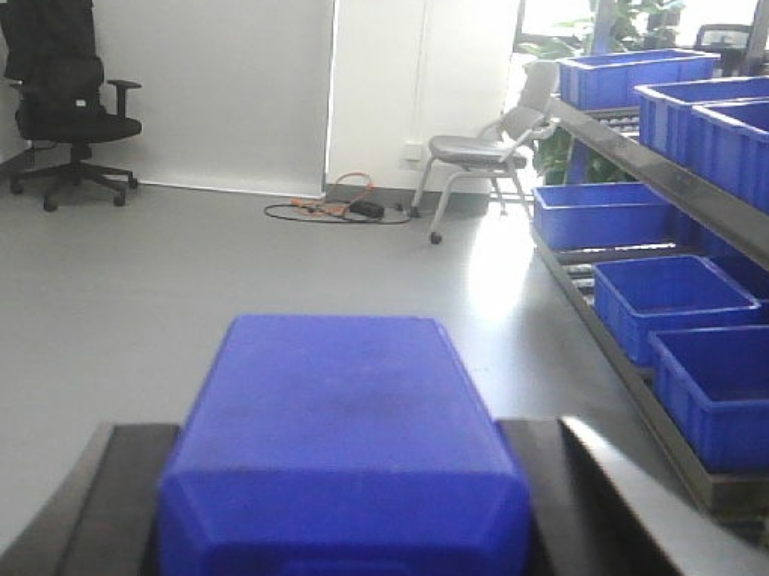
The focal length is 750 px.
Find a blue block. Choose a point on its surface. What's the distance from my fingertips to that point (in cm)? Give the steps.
Where the fingertips would meet: at (336, 453), depth: about 12.0 cm
Blue block: at (343, 484), depth: about 7.7 cm
Forward = object depth - fingertip depth = 7.7 - 12.0 = -4.3 cm
Right of the fingertips: about 0.1 cm
Down from the fingertips: about -0.8 cm
Straight-line distance = sqrt(forward^2 + right^2 + down^2) = sqrt((-4.3)^2 + 0.1^2 + (-0.8)^2) = 4.4 cm
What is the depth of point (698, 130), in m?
1.63
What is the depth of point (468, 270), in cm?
317.8
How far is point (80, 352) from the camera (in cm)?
231.1
